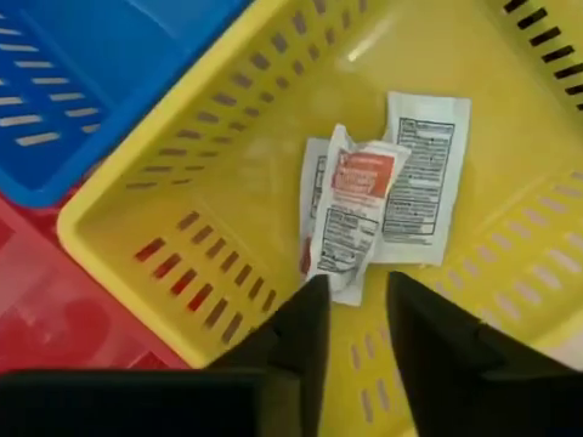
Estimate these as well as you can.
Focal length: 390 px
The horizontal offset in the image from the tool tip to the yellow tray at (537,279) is 6 centimetres right.
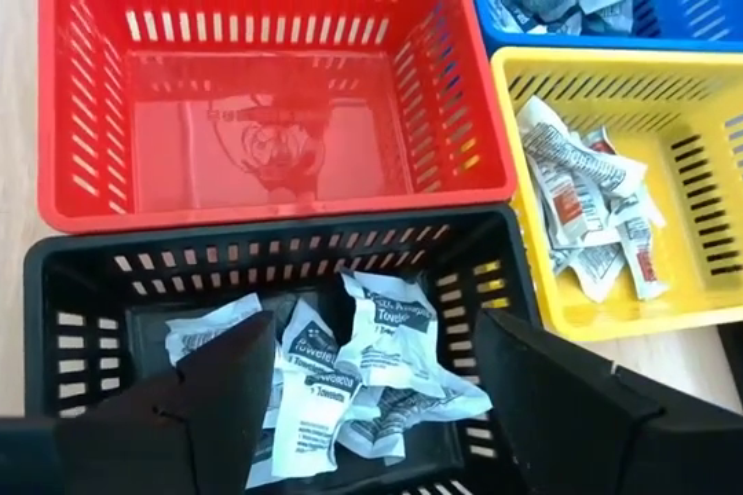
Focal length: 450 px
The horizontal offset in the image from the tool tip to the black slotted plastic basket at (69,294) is 9 centimetres left.
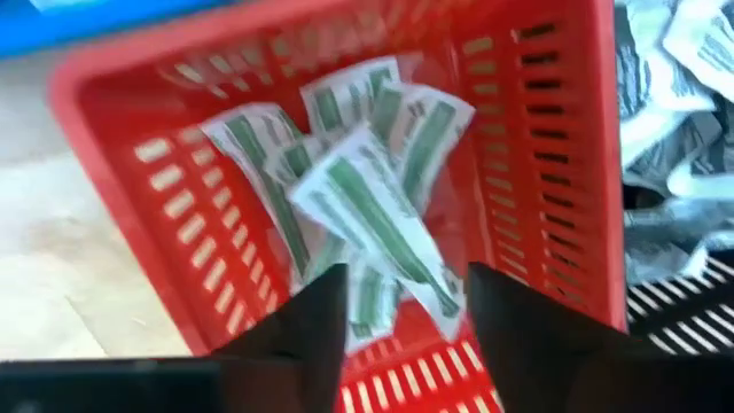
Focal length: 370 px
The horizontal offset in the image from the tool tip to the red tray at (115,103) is 6 centimetres left.
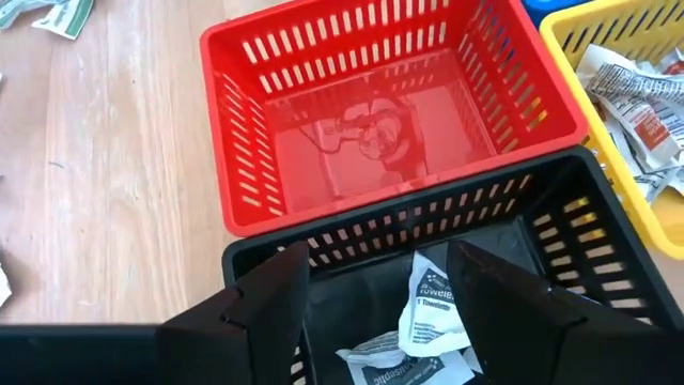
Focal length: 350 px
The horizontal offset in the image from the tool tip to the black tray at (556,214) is 9 centimetres right.
